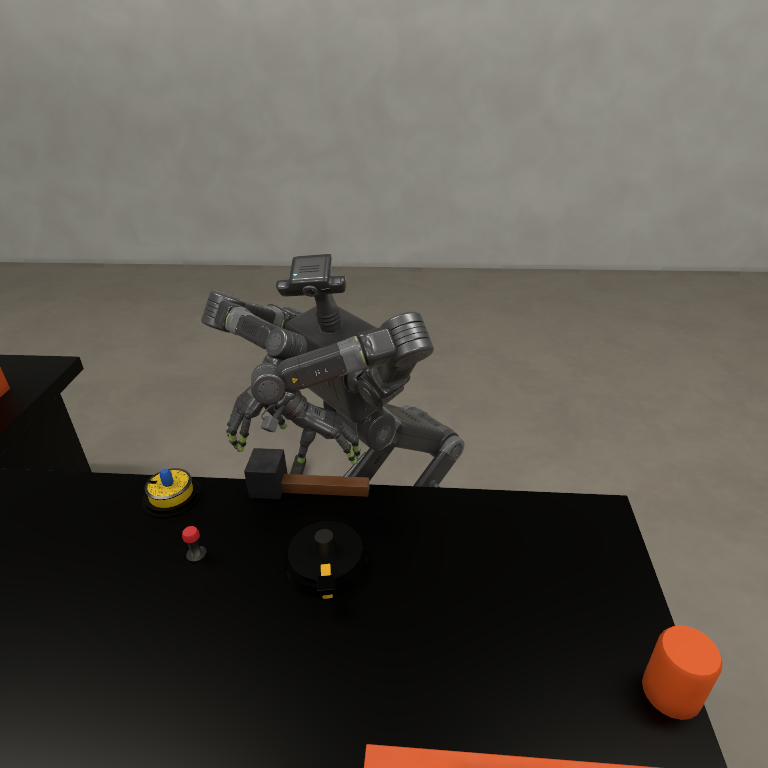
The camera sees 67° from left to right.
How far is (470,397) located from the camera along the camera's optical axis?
3299 millimetres

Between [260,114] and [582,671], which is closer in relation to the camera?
[582,671]

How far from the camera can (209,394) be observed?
11.090ft

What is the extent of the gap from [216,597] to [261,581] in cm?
9.7

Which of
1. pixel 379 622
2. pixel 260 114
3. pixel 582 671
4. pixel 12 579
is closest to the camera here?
pixel 582 671

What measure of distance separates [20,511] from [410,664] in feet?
3.434

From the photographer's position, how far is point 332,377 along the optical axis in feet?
3.877

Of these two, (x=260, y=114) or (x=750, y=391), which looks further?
(x=260, y=114)

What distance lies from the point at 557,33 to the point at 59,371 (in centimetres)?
372.2

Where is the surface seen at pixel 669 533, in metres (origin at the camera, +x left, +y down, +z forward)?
(-1.201, 0.629, 2.443)

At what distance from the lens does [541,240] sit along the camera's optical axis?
4.681 m

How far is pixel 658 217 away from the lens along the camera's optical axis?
450.4 centimetres

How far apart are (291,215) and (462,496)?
379.2 cm

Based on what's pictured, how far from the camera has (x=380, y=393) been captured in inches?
57.08

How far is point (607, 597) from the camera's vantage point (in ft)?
3.980

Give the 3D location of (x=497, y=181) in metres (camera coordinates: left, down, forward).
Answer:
(-0.871, -1.554, 4.456)

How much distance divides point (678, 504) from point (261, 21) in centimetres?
398.0

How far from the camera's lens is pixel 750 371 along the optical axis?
11.356 ft

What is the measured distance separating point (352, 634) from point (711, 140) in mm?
4474

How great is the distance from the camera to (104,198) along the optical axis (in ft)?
15.725

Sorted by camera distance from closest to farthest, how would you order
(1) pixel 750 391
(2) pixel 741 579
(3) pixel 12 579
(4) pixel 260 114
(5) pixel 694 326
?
(3) pixel 12 579 < (2) pixel 741 579 < (1) pixel 750 391 < (5) pixel 694 326 < (4) pixel 260 114

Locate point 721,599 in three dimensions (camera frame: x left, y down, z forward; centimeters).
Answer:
(-126.4, 80.7, 217.4)

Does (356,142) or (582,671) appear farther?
(356,142)
